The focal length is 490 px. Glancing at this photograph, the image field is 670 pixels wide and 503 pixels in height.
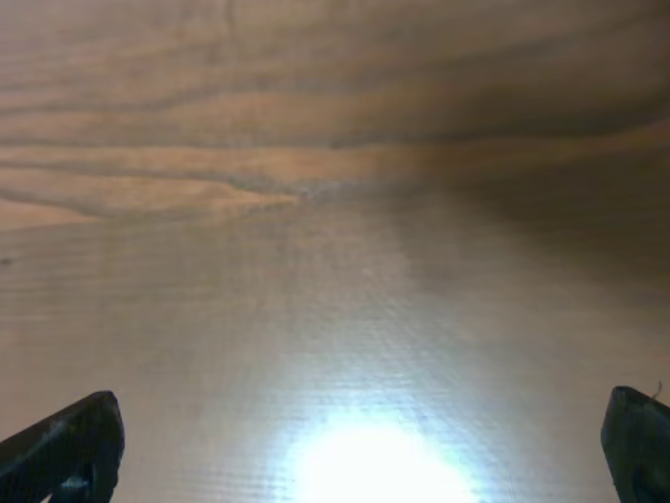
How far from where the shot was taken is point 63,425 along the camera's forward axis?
80 mm

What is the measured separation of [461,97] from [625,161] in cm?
6.7

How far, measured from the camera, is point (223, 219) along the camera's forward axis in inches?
8.82

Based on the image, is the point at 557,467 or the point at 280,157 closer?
the point at 557,467

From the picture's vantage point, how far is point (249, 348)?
217 mm

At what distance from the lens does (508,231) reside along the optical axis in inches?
7.36

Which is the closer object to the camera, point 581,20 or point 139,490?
point 581,20

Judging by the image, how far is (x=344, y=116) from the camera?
8.25 inches

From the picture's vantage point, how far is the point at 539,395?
0.590 ft

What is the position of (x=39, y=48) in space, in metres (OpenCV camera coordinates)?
(-0.155, -0.107, 0.262)

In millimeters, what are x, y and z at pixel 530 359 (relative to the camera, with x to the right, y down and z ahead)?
(74, 41, 182)

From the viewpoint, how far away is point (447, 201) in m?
0.19

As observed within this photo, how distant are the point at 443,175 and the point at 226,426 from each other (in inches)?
5.64

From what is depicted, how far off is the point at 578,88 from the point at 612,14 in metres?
0.03

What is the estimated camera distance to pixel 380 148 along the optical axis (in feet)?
0.67

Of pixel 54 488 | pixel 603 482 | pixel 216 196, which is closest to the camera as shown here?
pixel 54 488

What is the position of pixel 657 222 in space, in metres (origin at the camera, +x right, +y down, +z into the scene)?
(0.118, -0.011, 0.172)

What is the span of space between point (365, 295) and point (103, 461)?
126mm

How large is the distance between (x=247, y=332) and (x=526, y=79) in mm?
156

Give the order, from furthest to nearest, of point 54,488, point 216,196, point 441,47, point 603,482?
point 216,196
point 441,47
point 603,482
point 54,488

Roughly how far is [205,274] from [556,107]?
0.538ft

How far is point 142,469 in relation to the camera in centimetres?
22.9

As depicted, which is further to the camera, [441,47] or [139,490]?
[139,490]
